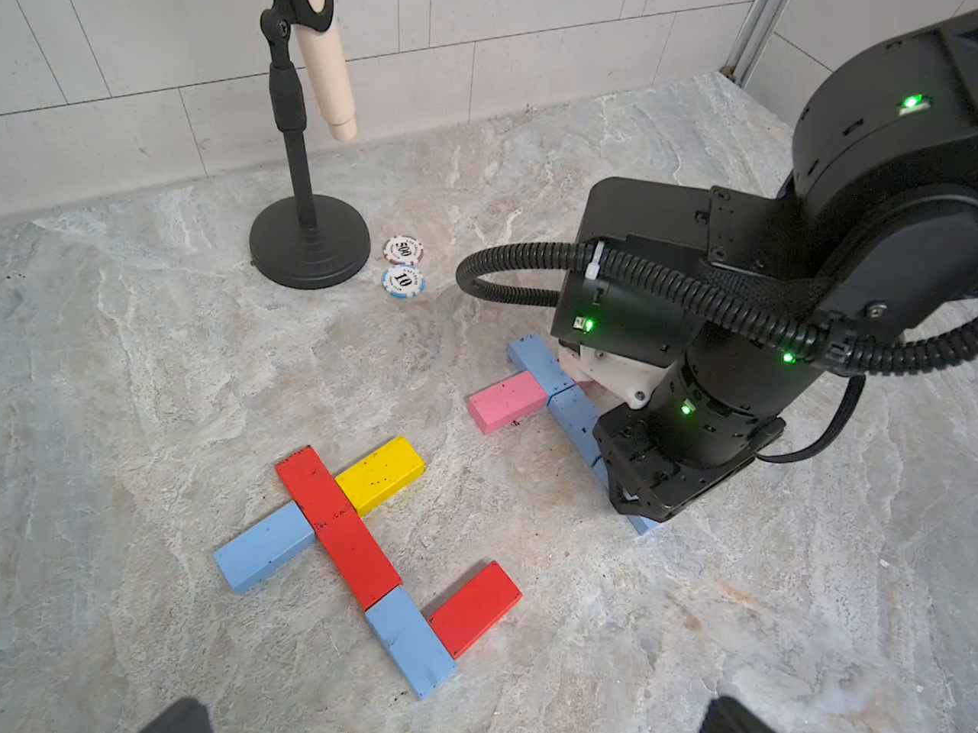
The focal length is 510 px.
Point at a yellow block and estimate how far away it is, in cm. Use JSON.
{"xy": [389, 469], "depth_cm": 37.8}
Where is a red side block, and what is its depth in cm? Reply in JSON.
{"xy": [481, 603], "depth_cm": 33.5}
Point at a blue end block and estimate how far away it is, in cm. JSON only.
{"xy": [420, 654], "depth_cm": 31.7}
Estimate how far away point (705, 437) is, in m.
0.283
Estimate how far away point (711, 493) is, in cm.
40.9
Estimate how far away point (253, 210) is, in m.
0.524
